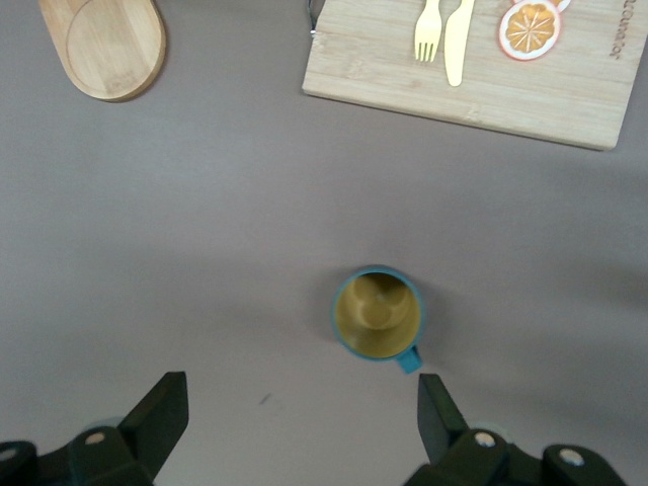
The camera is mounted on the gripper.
[request] How far is the fingertip position from the cup at (377, 309)? Measure in centimeters. Return JSON.
[reply] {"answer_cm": 28.6}
[request] Ignoring left-right and up-down, how far ahead of the fingers along the gripper's pointing direction is the teal handle at (410, 361)? Measure in centimeters. Return JSON.
[reply] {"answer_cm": 23.0}
[request] Sideways adjustment for the teal handle at (410, 361)? Measure in centimeters. Return JSON. Positive means right.
[reply] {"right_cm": 9.5}
